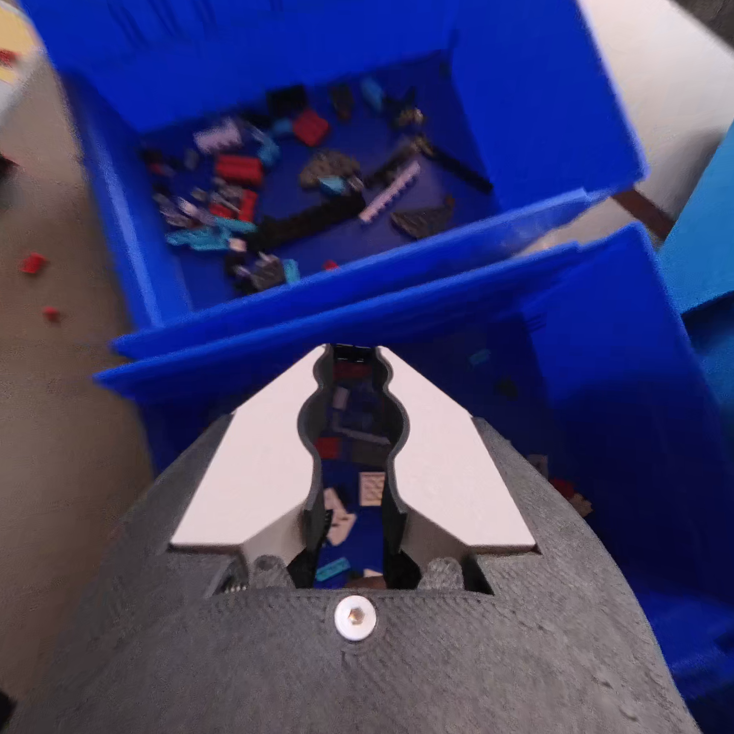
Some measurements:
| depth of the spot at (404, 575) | 24 cm |
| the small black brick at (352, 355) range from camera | 15 cm |
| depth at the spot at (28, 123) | 27 cm |
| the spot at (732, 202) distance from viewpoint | 22 cm |
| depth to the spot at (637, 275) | 19 cm |
